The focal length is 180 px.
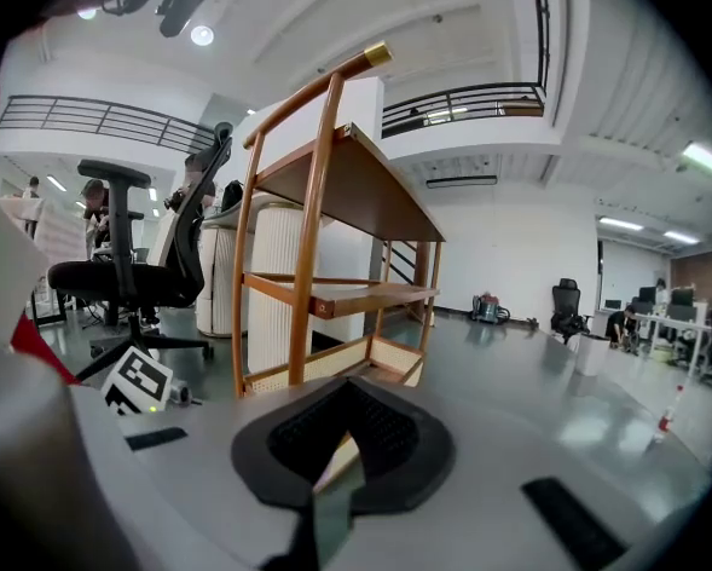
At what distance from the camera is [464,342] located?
137.1 centimetres

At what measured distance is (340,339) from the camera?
0.995 meters

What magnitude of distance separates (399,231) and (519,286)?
2.932 metres

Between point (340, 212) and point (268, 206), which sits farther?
point (268, 206)

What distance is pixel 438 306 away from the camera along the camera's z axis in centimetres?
305.8

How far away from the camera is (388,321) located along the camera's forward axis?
1.751 m

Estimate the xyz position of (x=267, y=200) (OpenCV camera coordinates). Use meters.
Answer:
(-0.298, -0.293, 0.553)

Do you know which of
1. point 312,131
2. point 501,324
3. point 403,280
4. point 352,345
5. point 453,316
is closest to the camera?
point 352,345

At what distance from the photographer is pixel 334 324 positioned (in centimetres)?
100.9

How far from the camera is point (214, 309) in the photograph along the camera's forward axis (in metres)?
0.908

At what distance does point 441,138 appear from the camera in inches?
72.88

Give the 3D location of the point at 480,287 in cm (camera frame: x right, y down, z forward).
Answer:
(202.0, 1.6, 264.8)

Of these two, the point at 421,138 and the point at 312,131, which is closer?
the point at 312,131

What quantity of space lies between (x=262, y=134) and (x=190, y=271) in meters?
0.510

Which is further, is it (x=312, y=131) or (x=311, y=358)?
(x=312, y=131)

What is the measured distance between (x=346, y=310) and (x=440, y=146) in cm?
265.9

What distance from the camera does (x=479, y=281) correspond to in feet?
8.727

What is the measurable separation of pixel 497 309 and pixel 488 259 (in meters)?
0.818

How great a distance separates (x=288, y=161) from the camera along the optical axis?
0.236 meters

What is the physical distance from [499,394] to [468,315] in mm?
2449

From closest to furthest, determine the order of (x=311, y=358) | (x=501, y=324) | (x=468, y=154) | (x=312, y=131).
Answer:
(x=311, y=358) < (x=312, y=131) < (x=468, y=154) < (x=501, y=324)

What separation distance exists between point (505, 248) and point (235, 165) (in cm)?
438.7

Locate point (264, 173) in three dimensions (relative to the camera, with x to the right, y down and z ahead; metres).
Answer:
(-0.168, -0.210, 0.287)
